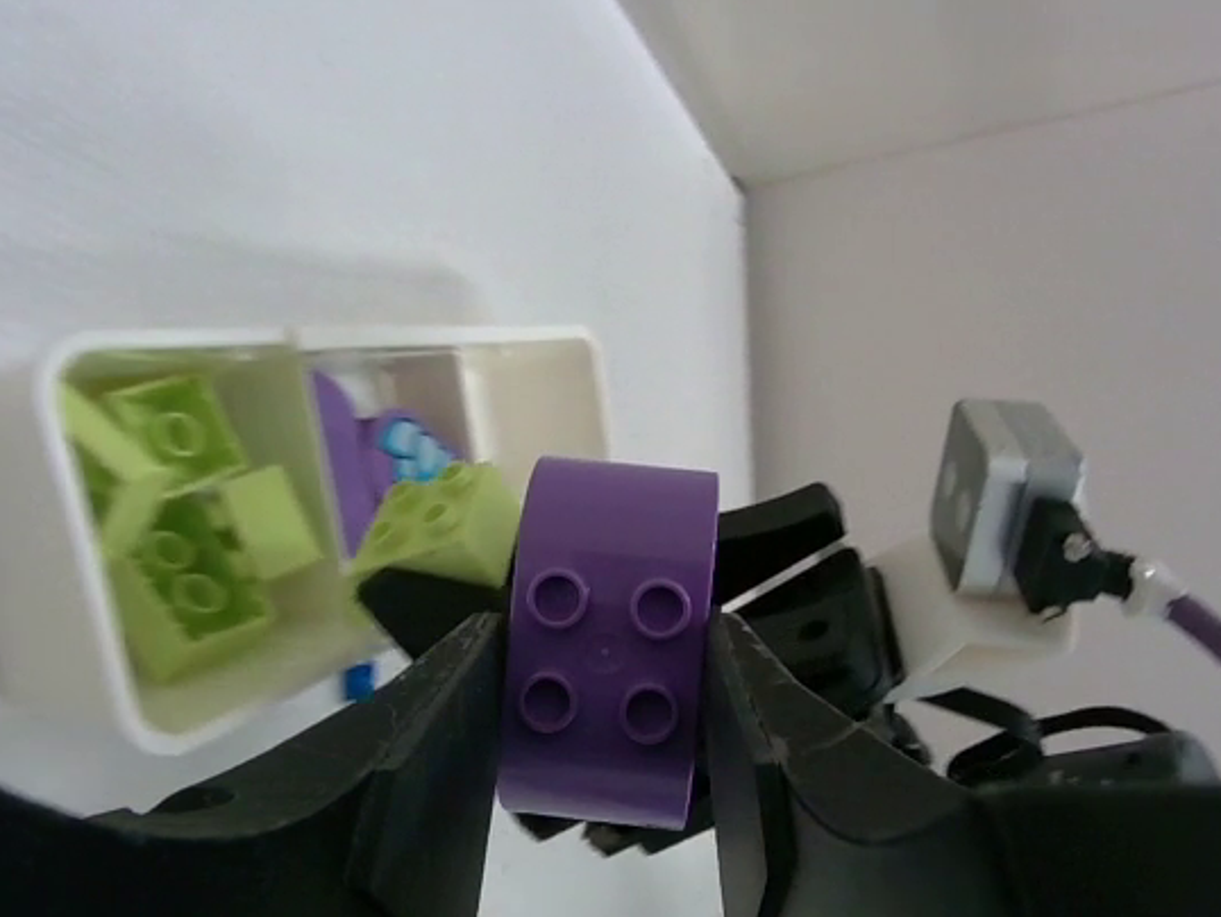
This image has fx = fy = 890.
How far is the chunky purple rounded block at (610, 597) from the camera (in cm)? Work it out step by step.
True span ≈ 5.9 cm
Edges: (589, 821), (624, 466)
Apparent span = √((624 - 589)² + (821 - 466)²) = 357 px
Depth = focal length · true span / apparent span = 890 · 5.9 / 357 = 14.7 cm
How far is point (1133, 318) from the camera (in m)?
0.794
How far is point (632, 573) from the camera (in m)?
0.141
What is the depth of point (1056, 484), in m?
0.203
